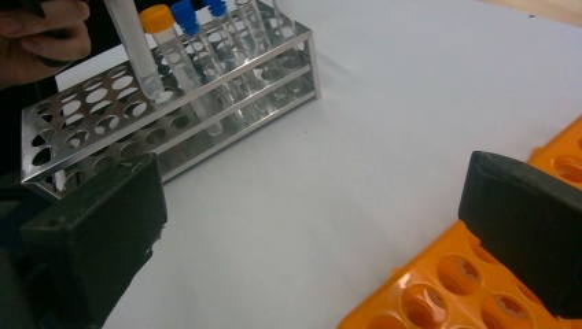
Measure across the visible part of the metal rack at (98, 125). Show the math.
Real size: about 24.1 cm
Opposite edges: (22, 176), (313, 46)
Apparent size = sqrt((313 - 22)^2 + (176 - 46)^2) = 319 px
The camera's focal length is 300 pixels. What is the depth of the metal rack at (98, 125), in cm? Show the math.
Depth = focal length * real size / apparent size = 300 * 24.1 / 319 = 22.7 cm
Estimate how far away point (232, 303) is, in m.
0.20
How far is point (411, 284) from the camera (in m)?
0.14
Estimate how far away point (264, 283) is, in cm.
19.9
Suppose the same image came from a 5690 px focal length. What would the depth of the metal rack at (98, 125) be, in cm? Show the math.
Depth = focal length * real size / apparent size = 5690 * 24.1 / 319 = 429.9 cm
